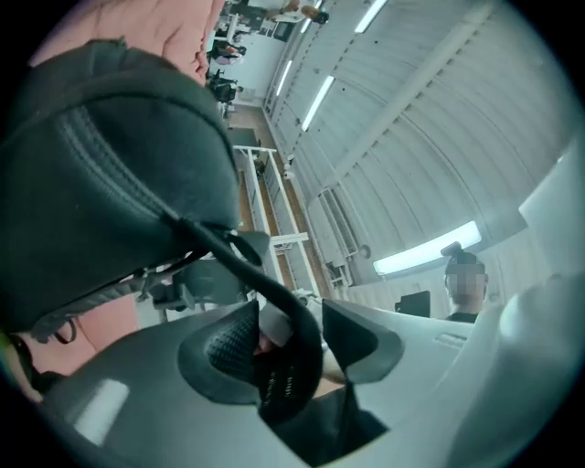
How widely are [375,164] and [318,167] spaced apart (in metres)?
1.42

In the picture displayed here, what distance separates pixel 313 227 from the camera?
9.382 feet

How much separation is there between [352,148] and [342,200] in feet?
3.13

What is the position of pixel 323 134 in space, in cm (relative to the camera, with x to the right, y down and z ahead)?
(70.2, -218.7, 265.0)

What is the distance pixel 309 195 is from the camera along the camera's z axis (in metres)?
3.38

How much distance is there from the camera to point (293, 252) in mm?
2140

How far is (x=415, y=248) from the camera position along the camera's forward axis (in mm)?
1148

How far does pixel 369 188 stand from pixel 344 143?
103.9 centimetres

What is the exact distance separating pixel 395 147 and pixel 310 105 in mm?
2633

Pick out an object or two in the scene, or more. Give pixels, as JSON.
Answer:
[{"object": "black strap", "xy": [274, 292]}, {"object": "backpack", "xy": [101, 174]}]

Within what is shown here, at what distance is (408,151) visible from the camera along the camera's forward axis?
1.33 m

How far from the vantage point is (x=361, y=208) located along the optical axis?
215.9 centimetres

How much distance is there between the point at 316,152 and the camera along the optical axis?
9.665ft

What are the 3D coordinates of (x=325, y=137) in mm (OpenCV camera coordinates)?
(744, -2074, 2599)

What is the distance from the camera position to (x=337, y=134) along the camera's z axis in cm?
231.5

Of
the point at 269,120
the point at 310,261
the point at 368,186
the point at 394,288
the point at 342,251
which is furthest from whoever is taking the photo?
the point at 269,120

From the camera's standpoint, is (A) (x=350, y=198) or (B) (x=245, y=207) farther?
(B) (x=245, y=207)

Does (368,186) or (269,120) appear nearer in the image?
(368,186)
